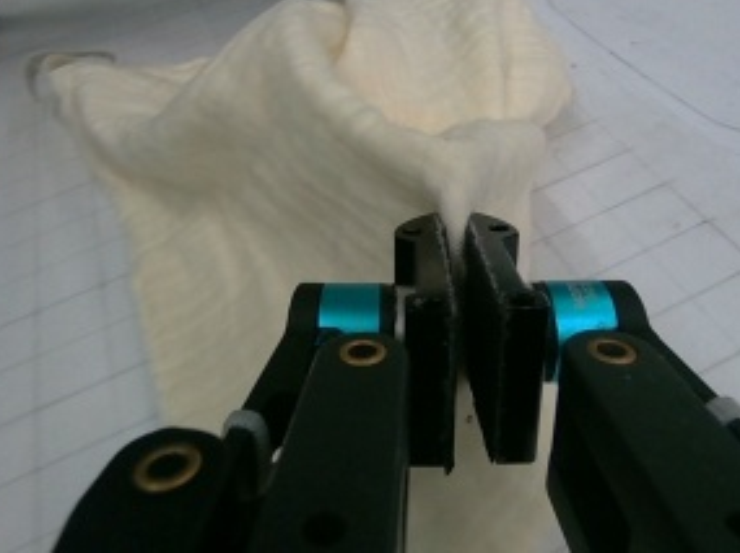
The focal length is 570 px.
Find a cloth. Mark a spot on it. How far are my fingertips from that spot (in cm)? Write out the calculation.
Where the fingertips would meet: pixel (436, 273), depth: about 11.2 cm
Cloth: pixel (359, 118), depth: about 15.9 cm
Ahead = object depth - fingertip depth = 15.9 - 11.2 = 4.7 cm
Right of the fingertips: about -1.8 cm
Down from the fingertips: about -4.1 cm
Distance = sqrt(ahead^2 + right^2 + down^2) = sqrt(4.7^2 + (-1.8)^2 + (-4.1)^2) = 6.5 cm
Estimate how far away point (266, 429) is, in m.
0.066
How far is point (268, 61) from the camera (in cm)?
18.4
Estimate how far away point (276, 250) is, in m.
0.180
